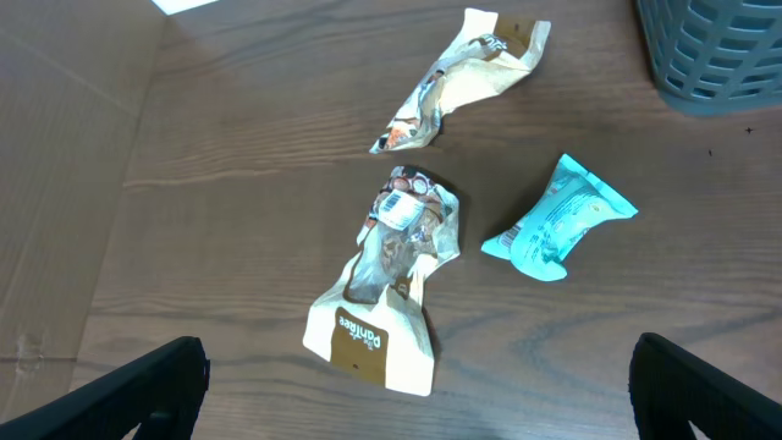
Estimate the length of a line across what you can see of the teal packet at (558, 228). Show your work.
Actual size ≈ 11.5 cm
Endpoints: (521, 270), (602, 181)
Apparent size = √((602 - 521)² + (270 - 181)²) = 120 px
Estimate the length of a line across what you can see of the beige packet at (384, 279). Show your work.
Actual size ≈ 22.3 cm
Endpoints: (364, 379), (407, 167)
Apparent size = √((407 - 364)² + (379 - 167)²) = 216 px
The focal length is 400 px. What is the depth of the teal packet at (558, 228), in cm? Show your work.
Distance from the camera = focal length × actual size / apparent size = 400 × 11.5 / 120 = 38.3 cm
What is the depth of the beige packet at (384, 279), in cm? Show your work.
Distance from the camera = focal length × actual size / apparent size = 400 × 22.3 / 216 = 41.3 cm
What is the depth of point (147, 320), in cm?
52.0
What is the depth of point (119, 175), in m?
0.613
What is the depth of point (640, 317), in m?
0.346
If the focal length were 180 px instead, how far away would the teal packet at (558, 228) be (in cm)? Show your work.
Distance from the camera = focal length × actual size / apparent size = 180 × 11.5 / 120 = 17.2 cm
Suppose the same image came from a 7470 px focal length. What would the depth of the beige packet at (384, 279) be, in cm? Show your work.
Distance from the camera = focal length × actual size / apparent size = 7470 × 22.3 / 216 = 771.2 cm
